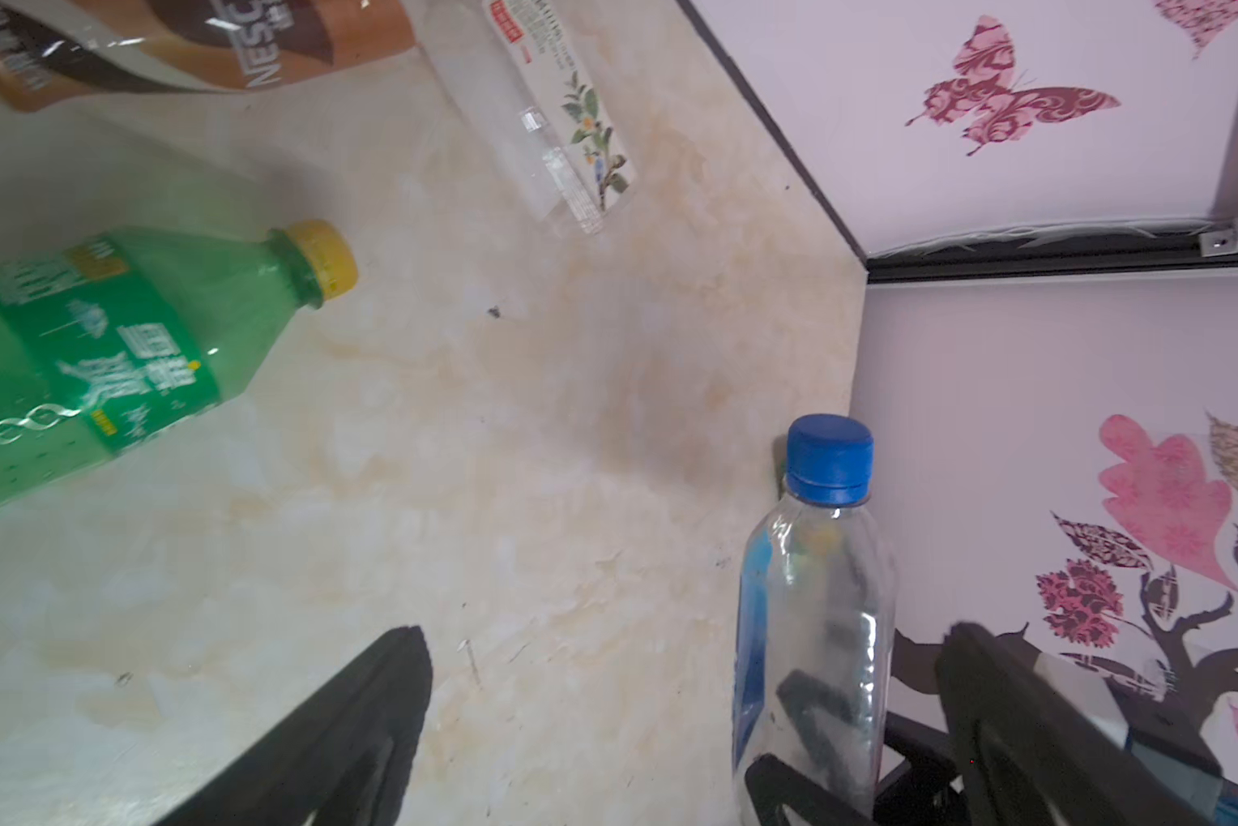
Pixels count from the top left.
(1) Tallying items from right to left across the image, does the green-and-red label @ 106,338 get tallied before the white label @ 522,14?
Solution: No
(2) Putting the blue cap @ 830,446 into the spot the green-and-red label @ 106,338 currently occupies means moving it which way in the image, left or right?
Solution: Left
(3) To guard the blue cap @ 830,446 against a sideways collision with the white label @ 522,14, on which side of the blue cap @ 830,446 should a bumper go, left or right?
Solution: Left
